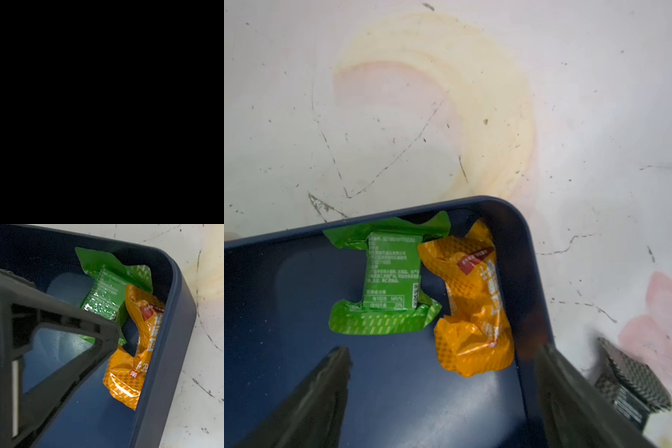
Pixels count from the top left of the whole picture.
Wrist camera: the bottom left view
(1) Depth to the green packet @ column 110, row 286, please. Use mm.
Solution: 252mm
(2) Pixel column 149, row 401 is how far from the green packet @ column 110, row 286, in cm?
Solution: 10.3cm
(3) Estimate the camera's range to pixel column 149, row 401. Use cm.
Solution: 18.4cm
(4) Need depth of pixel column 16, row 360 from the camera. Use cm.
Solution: 10.8cm
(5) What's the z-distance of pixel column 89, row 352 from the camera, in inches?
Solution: 6.1in
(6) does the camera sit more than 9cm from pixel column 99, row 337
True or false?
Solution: true
